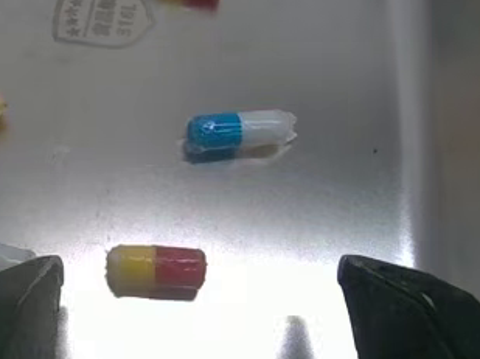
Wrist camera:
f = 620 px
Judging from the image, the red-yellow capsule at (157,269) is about 1.8 centimetres long.
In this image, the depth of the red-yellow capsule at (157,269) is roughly 11.2 centimetres.
